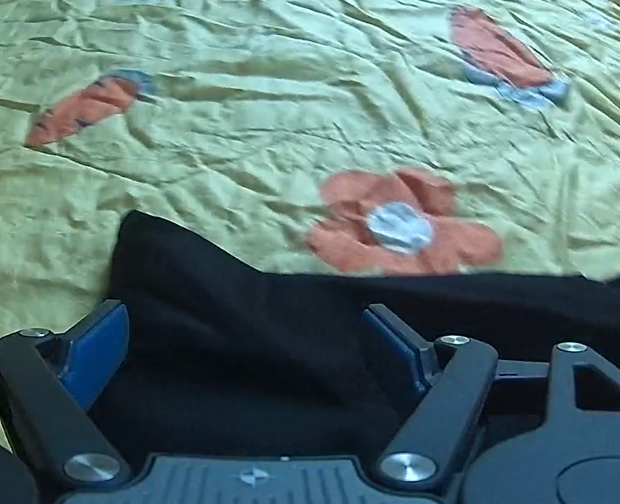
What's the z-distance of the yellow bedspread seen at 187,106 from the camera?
32.0 centimeters
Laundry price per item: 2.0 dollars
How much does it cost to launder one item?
2.0 dollars
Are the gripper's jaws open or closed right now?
They are open.
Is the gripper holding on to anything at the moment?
No, nothing is gripped between its fingers, though a black cloth lies just beneath or beyond them.
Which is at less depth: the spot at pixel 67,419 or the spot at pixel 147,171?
the spot at pixel 67,419
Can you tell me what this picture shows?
A gripper with blue finger pads is over a black piece of fabric lying on a wrinkled yellow-green cloth decorated with an orange flower and carrot-like shapes.
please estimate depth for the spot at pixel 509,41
46.5 centimeters
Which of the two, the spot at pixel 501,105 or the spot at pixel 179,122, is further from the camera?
the spot at pixel 501,105
